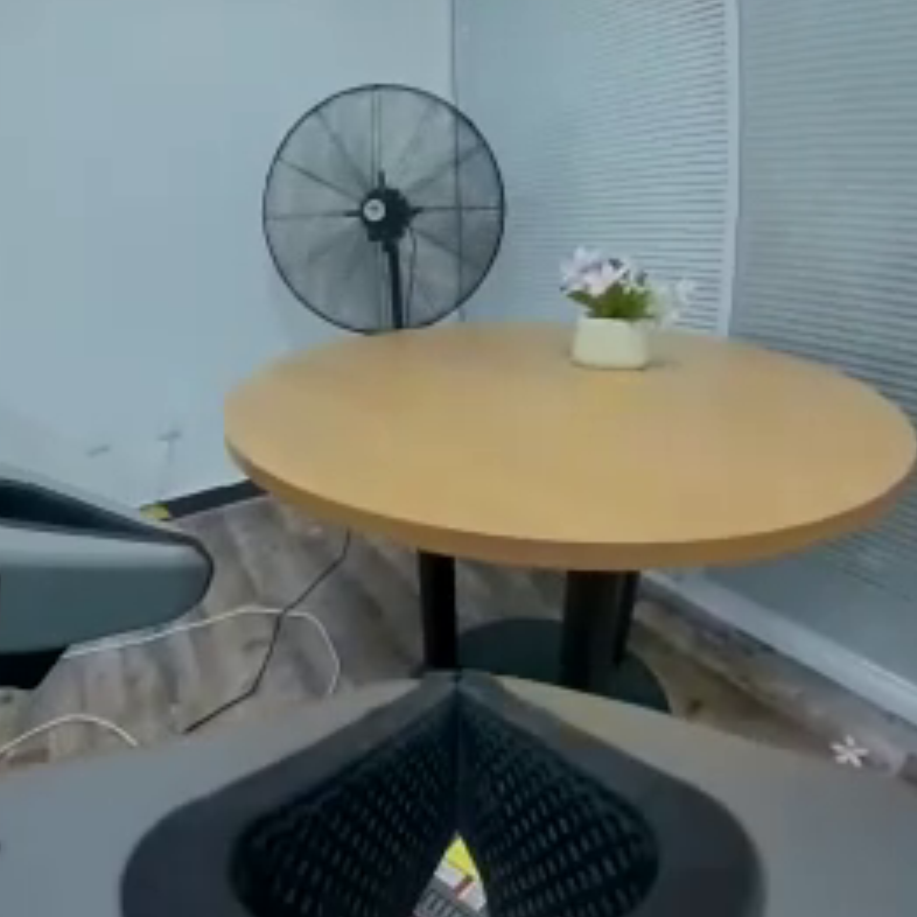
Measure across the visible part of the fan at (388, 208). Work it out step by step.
True size ≈ 75.1 cm
Endpoints: (264, 208), (502, 208)
Size in the image = 502 − 264 = 238 px
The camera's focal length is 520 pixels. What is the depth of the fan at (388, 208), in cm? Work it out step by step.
Depth = focal length × true size / size in the image = 520 × 75.1 / 238 = 164.1 cm
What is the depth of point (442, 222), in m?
1.625
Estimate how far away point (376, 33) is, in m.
1.707
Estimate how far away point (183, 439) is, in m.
1.790
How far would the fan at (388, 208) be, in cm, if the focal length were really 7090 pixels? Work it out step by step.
Depth = focal length × true size / size in the image = 7090 × 75.1 / 238 = 2237.2 cm
